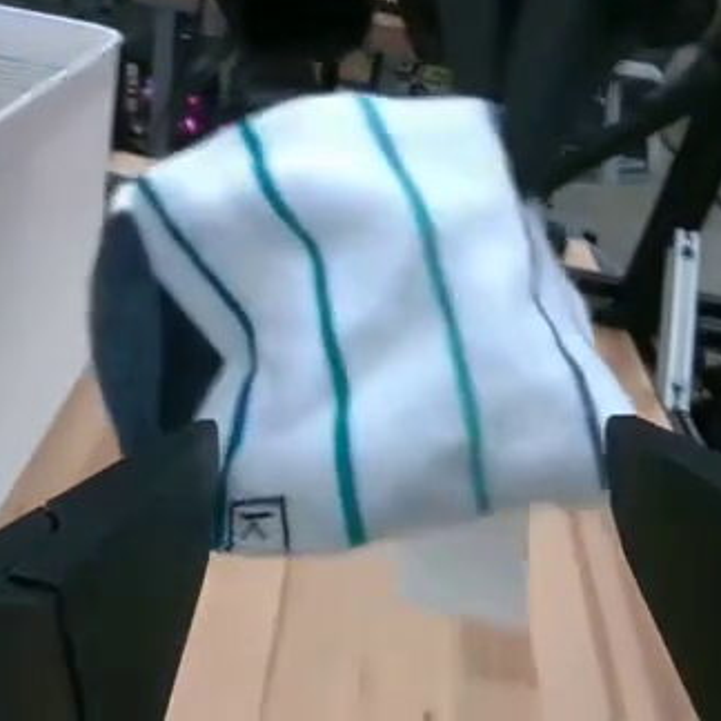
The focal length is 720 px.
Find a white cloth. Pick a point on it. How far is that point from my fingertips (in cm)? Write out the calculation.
Where the fingertips would meet: pixel (423, 454), depth ≈ 11.0 cm
White cloth: pixel (412, 399), depth ≈ 11.7 cm
Forward = object depth − fingertip depth = 11.7 − 11.0 = 0.7 cm
Right of the fingertips ≈ -0.1 cm
Down from the fingertips ≈ -0.8 cm
Straight-line distance = √(forward² + right² + down²) = √(0.7² + (-0.1)² + (-0.8)²) = 1.1 cm
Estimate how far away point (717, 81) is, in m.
0.550
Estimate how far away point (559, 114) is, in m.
0.138
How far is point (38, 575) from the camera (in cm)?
6.1
